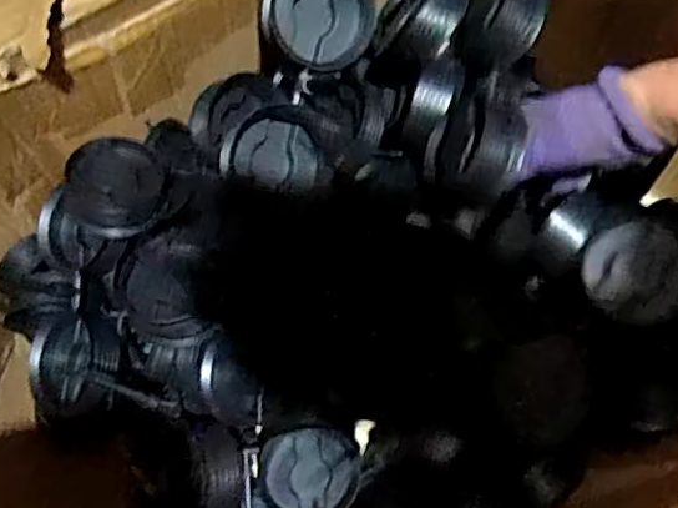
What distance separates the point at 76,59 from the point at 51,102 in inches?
1.56

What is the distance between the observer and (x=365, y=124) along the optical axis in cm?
52.0

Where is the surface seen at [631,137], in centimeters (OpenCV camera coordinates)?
(18.0, -7.2, 42.9)

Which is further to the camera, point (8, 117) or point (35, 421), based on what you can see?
point (35, 421)

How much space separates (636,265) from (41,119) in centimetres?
41.5

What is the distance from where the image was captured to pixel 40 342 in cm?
52.1

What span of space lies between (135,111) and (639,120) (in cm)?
36.6

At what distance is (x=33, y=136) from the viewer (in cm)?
48.7

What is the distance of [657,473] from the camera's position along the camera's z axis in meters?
0.407

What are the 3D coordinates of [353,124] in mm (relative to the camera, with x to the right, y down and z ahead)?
(11, -97, 519)

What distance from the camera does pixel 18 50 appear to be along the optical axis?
418 mm

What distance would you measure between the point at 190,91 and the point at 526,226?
0.942 ft

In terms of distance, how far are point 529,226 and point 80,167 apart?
0.340 metres

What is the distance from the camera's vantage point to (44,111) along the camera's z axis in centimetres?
47.4

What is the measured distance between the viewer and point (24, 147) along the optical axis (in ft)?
1.617

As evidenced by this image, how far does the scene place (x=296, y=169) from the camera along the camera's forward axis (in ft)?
1.612

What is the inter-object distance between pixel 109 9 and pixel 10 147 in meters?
0.122

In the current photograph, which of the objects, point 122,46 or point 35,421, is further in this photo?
point 35,421

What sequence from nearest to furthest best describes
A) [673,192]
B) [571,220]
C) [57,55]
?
[57,55] < [571,220] < [673,192]

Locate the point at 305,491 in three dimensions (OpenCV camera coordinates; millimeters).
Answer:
(-25, 181, 530)

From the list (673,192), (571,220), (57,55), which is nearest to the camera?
(57,55)

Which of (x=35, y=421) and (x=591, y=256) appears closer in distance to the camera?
(x=591, y=256)

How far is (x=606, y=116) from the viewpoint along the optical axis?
0.427 meters
